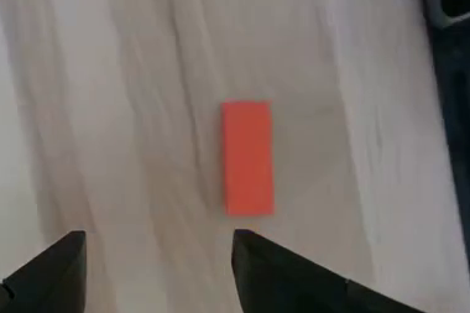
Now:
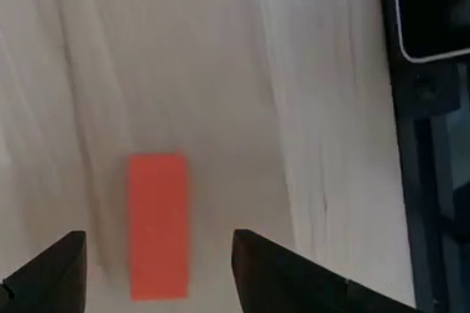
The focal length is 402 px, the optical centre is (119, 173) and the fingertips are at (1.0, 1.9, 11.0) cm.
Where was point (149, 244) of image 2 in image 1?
[241, 170]
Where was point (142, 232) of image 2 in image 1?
[235, 161]
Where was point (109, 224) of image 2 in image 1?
[207, 157]
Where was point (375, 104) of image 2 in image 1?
[416, 60]
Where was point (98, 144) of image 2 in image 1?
[199, 94]
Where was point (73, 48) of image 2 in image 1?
[178, 23]
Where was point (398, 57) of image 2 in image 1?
[433, 21]
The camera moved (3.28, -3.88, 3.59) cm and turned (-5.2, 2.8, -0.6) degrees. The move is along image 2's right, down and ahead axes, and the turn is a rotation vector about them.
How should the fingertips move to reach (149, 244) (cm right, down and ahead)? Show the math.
Match in image 1: (241, 170)
Lens distortion: small
Corrected for the turn = (241, 170) rotated by (5.2, -2.8, 0.6) degrees = (221, 135)
Disparity in y = 135 − 244 = -109 px
Pixels from centre = 135 − 173 = -38 px
Depth = (focal length × move down − pixels from centre × move ahead) / disparity = (402 × (-3.88) − (-38) × 3.59) / (-109) = (-1559.76 − (-136.42)) / (-109) = -1423.34 / (-109) = 13.1 cm
Right of the camera = (x − centre x) × depth / focal length = (149 − 119) × 13.1 / 402 = 1.0 cm
Down from the camera = (y − centre y) × depth / focal length = (244 − 173) × 13.1 / 402 = 2.3 cm
From the fingertips = (right, down, depth) − fingertips = (1.0, 2.3, 13.1) − (1.0, 1.9, 11.0) = (0.0, 0.4, 2.1) cm
Between the fingers? no
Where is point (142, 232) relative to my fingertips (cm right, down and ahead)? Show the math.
Match in image 1: (235, 161)
Lens distortion: small
Corrected for the turn = (235, 161) rotated by (5.2, -2.8, 0.6) degrees = (215, 126)
Disparity in y = 126 − 232 = -106 px
Pixels from centre = 126 − 173 = -47 px
Depth = (focal length × move down − pixels from centre × move ahead) / disparity = (402 × (-3.88) − (-47) × 3.59) / (-106) = (-1559.76 − (-168.73)) / (-106) = -1391.03 / (-106) = 13.1 cm
Right of the camera = (x − centre x) × depth / focal length = (142 − 119) × 13.1 / 402 = 0.7 cm
Down from the camera = (y − centre y) × depth / focal length = (232 − 173) × 13.1 / 402 = 1.9 cm
From the fingertips = (right, down, depth) − fingertips = (0.7, 1.9, 13.1) − (1.0, 1.9, 11.0) = (-0.3, 0.0, 2.1) cm
Between the fingers? no
